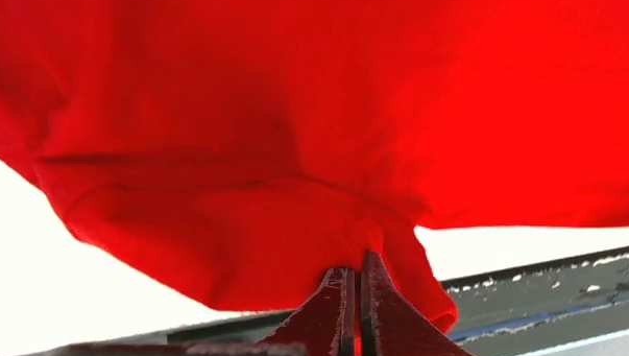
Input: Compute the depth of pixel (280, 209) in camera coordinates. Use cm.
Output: 21.9
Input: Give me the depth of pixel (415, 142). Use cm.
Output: 22.5
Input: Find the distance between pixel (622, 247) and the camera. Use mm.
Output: 323
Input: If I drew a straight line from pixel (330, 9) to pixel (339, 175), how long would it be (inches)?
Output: 3.2
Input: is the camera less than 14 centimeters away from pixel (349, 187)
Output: Nope.
